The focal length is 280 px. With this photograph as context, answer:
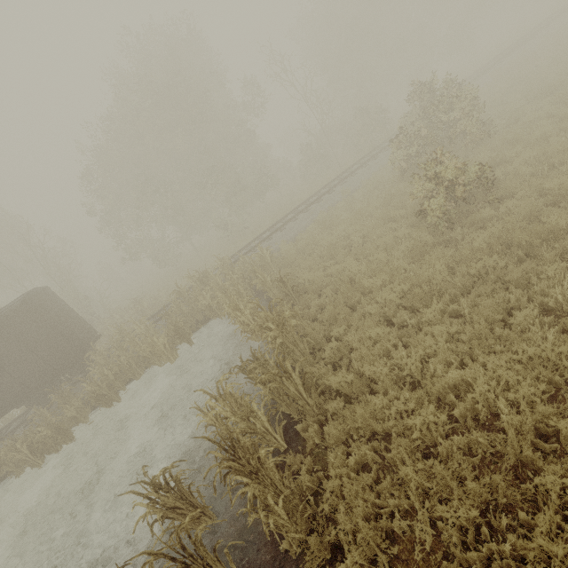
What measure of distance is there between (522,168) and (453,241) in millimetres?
3199

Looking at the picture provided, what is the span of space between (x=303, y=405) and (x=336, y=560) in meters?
2.35

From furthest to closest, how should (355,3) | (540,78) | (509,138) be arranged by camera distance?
(355,3)
(540,78)
(509,138)

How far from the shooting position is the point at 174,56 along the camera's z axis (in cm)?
2420

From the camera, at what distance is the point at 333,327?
775 cm

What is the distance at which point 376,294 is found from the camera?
25.9 feet

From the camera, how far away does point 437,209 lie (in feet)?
27.1

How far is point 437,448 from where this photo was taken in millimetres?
4441

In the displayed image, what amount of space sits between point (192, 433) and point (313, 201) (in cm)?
1460

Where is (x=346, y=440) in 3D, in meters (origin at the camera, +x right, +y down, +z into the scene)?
(1.18, 2.95, 5.34)

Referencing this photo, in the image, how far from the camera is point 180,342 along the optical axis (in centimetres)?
1276

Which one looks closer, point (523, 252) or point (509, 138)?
point (523, 252)

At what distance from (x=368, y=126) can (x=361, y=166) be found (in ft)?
23.5

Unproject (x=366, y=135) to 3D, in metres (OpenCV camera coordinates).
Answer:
(6.83, -12.23, 23.36)

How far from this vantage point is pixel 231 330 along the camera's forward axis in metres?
12.0

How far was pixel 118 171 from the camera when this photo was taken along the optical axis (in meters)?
23.5

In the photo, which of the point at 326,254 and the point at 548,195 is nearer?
the point at 548,195

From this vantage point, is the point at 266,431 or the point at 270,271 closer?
the point at 266,431

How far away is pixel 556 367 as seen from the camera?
4.21 metres

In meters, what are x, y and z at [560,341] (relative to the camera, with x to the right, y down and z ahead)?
(4.48, 0.93, 4.60)

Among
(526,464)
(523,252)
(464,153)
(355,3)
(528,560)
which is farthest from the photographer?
(355,3)
